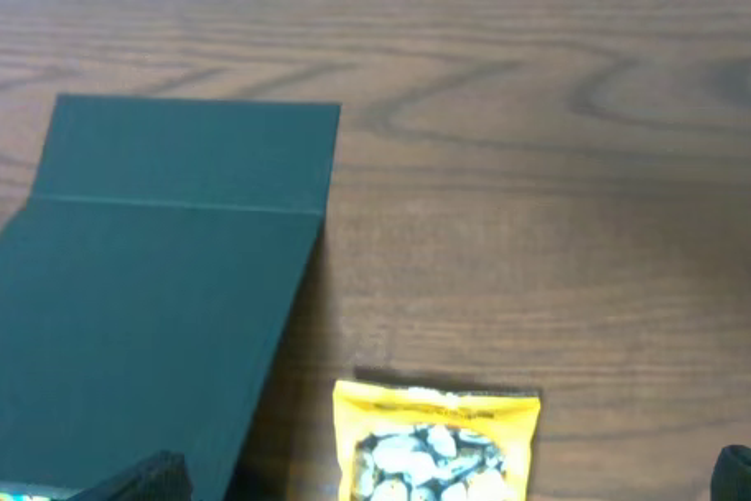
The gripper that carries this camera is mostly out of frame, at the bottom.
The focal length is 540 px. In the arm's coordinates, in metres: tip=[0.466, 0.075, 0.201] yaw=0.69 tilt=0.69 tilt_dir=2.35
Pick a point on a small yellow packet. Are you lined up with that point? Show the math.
Small yellow packet: at (435, 445)
Where the gripper would land if it went straight down: (469, 456)
Gap right in the image ≈ -0.017 m
Gap up in the image ≈ 0.005 m
Image right, in the arm's axes = (cos(yaw), sin(yaw)) = (cos(0.69), sin(0.69)) = (0.771, 0.637)
Image up, in the arm's axes = (-sin(yaw), cos(yaw)) = (-0.637, 0.771)
Move = gap right * image right + gap up * image up = -0.017 * (0.771, 0.637) + 0.005 * (-0.637, 0.771) = (-0.016, -0.007) m
Target = tip + move = (0.466, 0.075) + (-0.016, -0.007) = (0.450, 0.068) m
Length of the move = sqrt((-0.016)^2 + (-0.007)^2) = 0.017 m
Lined up (within 0.02 m)? 0.017 < 0.02, so yes
